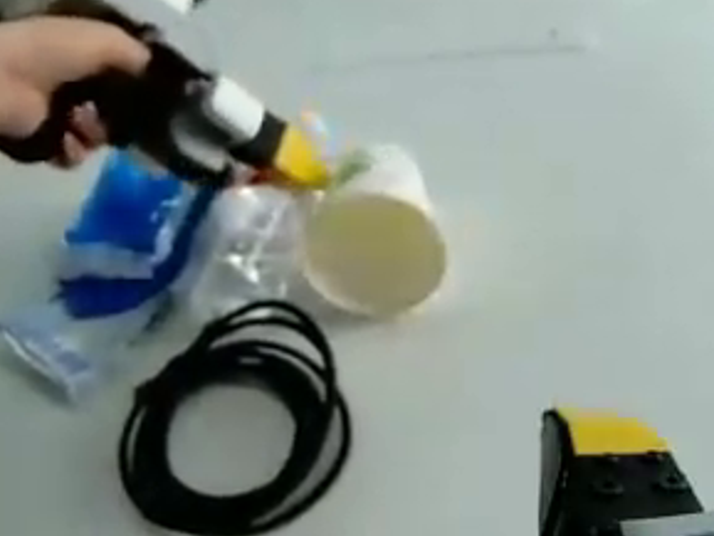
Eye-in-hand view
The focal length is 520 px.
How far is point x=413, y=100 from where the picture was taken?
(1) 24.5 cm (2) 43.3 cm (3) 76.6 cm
2
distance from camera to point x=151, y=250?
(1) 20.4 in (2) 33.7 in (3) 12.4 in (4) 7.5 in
3
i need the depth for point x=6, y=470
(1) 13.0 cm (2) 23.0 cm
2
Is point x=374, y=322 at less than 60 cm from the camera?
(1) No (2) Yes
2
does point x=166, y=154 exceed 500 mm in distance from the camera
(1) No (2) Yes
1
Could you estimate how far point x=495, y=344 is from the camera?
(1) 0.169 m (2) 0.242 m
2
